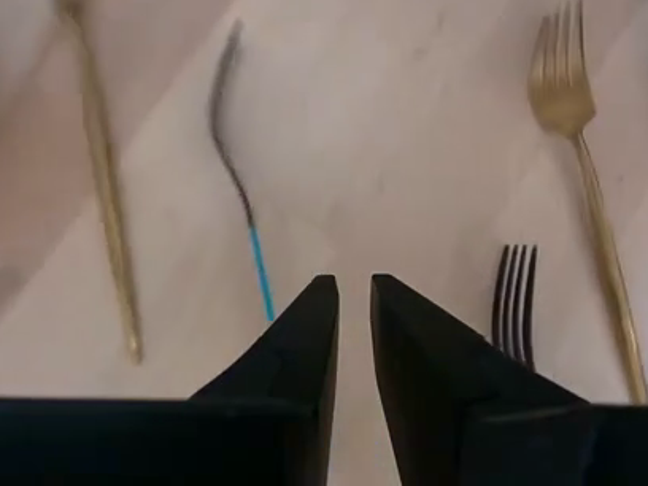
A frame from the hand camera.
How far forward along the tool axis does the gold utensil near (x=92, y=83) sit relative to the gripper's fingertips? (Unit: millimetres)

about 114 millimetres

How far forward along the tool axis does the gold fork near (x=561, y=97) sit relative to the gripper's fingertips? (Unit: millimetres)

about 115 millimetres

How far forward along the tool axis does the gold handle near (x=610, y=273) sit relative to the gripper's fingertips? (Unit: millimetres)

about 98 millimetres

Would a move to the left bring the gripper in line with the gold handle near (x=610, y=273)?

no

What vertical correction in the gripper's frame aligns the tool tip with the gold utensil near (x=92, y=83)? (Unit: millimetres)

31 millimetres up

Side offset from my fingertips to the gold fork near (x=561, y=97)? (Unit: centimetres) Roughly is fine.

9 centimetres right

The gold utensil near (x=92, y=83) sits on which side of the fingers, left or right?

left

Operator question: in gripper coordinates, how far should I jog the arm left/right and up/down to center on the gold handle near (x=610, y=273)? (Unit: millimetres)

120 millimetres right, 46 millimetres down

